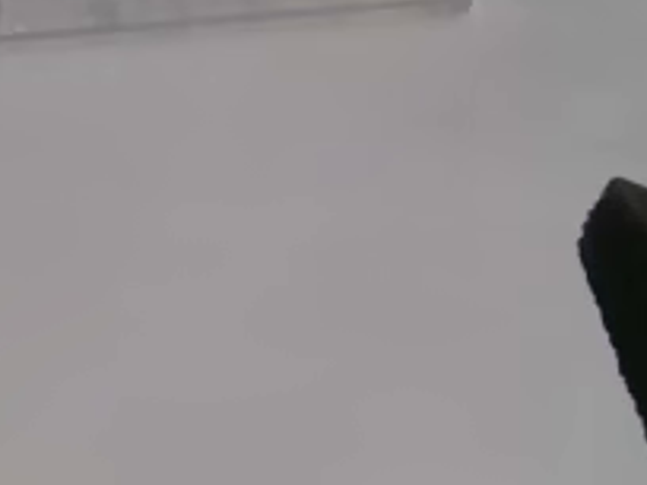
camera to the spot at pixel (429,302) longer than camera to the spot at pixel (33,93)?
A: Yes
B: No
B
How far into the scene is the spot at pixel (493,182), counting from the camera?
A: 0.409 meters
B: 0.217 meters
A
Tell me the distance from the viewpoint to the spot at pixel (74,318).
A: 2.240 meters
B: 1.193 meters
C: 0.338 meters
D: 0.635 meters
C
